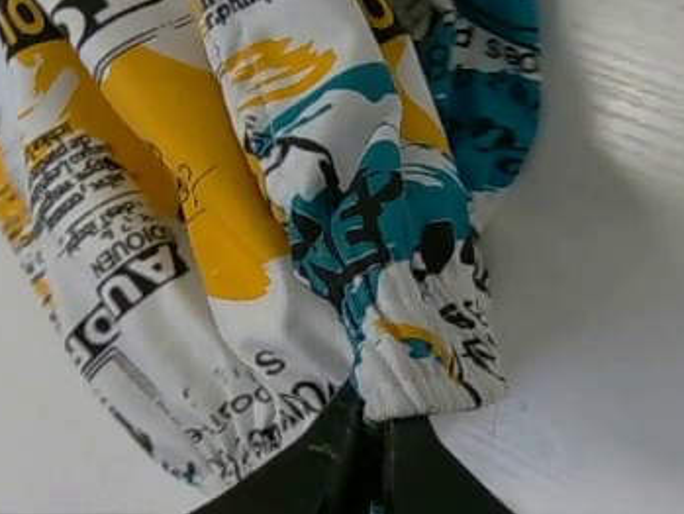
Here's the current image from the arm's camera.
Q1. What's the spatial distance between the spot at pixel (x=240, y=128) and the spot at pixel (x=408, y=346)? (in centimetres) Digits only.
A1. 6.1

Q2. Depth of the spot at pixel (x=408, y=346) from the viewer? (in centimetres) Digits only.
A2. 13.2

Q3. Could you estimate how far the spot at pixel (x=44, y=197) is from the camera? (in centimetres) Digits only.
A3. 20.6

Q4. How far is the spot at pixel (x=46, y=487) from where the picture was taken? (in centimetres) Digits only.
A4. 35.7

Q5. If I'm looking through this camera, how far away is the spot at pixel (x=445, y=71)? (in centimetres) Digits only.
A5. 20.5

